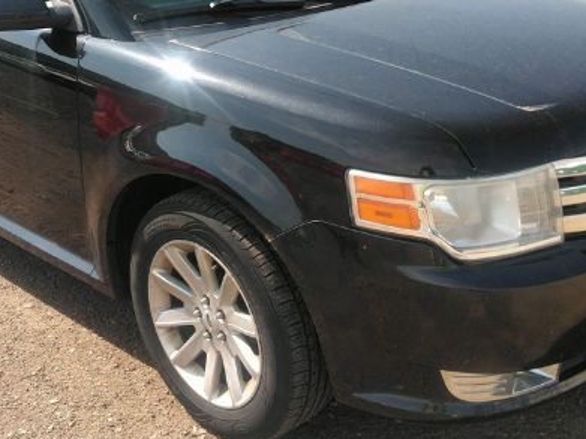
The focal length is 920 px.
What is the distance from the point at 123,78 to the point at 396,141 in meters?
0.97

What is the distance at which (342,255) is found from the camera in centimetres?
240

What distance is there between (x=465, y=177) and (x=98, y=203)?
1.32 metres

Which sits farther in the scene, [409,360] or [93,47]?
[93,47]

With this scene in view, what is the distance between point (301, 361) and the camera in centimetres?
263

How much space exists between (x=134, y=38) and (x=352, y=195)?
0.98 meters

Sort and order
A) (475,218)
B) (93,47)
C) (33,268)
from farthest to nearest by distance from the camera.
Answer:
1. (33,268)
2. (93,47)
3. (475,218)

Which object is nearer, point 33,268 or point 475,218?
point 475,218

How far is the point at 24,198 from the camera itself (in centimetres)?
344

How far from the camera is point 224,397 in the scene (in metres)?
2.96

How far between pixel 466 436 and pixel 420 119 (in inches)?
47.9

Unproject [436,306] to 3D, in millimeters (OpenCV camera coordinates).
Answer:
(358, 215, 2342)

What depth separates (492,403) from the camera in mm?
2502

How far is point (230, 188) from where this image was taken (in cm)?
256

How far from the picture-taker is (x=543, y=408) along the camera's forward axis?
316 centimetres

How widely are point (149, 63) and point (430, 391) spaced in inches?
49.6

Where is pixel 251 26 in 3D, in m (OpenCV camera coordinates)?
(-0.13, -0.62, 2.91)

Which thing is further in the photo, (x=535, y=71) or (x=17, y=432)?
(x=17, y=432)

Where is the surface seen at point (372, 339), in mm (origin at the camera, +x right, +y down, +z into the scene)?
(207, 313, 2463)

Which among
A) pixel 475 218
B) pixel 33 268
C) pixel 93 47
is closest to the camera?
pixel 475 218

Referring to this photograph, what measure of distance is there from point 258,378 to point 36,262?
1.86 meters

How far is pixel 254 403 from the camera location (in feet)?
9.25

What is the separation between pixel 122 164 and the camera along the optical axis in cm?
288
